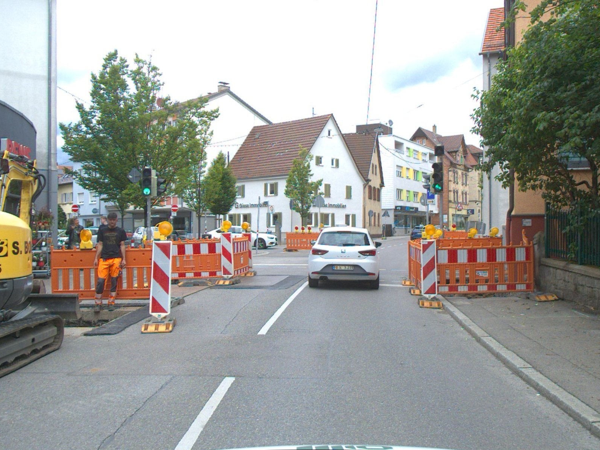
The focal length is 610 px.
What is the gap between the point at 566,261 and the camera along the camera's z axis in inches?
460

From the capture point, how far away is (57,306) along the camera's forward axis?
8159 mm

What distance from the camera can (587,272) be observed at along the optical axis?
10.6 metres

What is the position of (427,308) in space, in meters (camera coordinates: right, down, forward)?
(2.42, 1.52, 11.45)

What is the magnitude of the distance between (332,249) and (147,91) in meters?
13.4

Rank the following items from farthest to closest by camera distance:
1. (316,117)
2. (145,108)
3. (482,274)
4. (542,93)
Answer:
(316,117) → (145,108) → (482,274) → (542,93)

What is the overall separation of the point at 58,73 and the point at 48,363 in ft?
61.6

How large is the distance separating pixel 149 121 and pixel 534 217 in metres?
15.1

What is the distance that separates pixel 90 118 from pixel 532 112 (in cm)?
1970

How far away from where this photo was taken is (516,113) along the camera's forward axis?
962cm

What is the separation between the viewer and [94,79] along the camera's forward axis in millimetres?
25079

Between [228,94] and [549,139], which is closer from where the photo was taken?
[549,139]

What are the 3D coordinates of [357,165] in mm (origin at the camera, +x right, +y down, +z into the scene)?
(6163, -6016, 64400)

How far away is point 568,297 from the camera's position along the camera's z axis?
11.5m

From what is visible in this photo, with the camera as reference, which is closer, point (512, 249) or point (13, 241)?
point (13, 241)

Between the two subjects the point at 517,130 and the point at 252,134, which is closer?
the point at 517,130

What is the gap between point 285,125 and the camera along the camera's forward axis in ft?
190

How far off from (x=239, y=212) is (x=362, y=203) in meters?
11.7

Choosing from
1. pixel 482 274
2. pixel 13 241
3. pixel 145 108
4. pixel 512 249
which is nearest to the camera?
pixel 13 241

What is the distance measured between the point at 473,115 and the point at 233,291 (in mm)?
6505

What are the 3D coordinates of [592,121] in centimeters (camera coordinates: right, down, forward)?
(394, -133, 807)

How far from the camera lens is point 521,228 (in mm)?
14406

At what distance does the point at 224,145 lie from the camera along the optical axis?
5862cm
